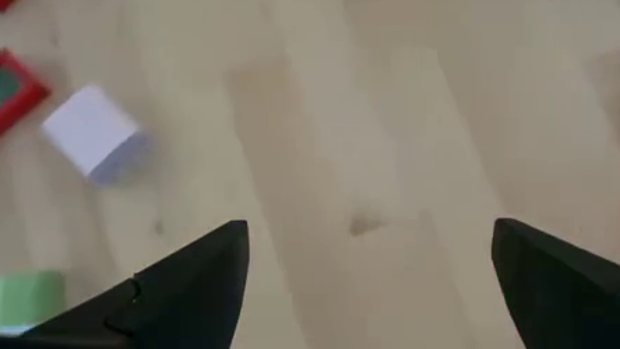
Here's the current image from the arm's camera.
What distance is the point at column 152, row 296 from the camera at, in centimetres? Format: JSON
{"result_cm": 7.0}
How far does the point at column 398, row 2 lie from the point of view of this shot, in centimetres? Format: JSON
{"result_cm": 30.6}
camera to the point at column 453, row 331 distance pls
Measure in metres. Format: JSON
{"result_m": 0.267}
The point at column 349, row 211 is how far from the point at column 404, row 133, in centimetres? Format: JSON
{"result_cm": 6.2}
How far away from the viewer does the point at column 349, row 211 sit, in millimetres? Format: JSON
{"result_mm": 282}
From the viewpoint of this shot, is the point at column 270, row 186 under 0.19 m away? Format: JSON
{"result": false}
